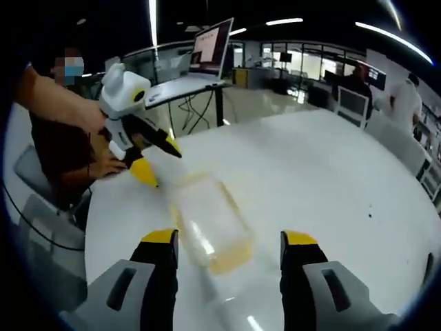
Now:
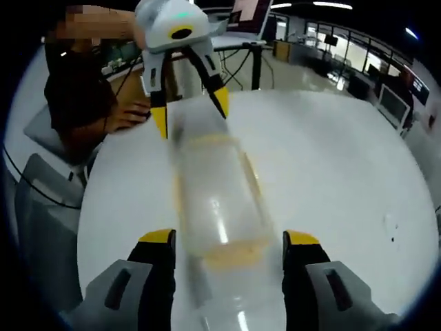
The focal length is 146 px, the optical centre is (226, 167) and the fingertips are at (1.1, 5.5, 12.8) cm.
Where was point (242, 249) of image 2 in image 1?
[235, 252]
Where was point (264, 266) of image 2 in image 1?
[257, 266]
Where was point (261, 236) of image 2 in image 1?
[247, 240]
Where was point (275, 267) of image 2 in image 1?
[267, 266]
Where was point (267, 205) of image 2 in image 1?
[244, 215]
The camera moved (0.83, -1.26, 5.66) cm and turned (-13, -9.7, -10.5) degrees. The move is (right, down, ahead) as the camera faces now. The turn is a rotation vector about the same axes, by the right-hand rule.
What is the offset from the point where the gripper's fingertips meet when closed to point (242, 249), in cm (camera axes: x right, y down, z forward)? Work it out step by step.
In image 1: (235, 252)
Lens distortion: too large to triangulate
Estimated depth ≈ 15.0 cm
Right of the camera ≈ 1.8 cm
Down from the camera ≈ 9.4 cm
From the fingertips = (right, down, depth) - fingertips = (1.8, 9.4, 15.0) - (1.1, 5.5, 12.8) = (0.7, 3.9, 2.2) cm
Would closing now pinch that exact spot? no
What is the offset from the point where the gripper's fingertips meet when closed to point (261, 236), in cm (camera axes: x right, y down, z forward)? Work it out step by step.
In image 1: (247, 240)
Lens distortion: small
Corrected for the turn = (247, 240) rotated by (13, 9.7, 10.5) degrees = (260, 208)
Disparity in y = 208 - 236 = -28 px
Pixels from centre = 208 - 167 = 41 px
Depth = (focal length · move down - pixels from centre · move ahead) / disparity = (146 · (-1.26) - 41 · 5.66) / (-28) = (-183.96 - 232.06) / (-28) = -416.02 / (-28) = 14.9 cm
Right of the camera ≈ 4.0 cm
Down from the camera ≈ 7.7 cm
From the fingertips = (right, down, depth) - fingertips = (4.0, 7.7, 14.9) - (1.1, 5.5, 12.8) = (2.9, 2.2, 2.1) cm
Would closing now pinch that exact spot? no
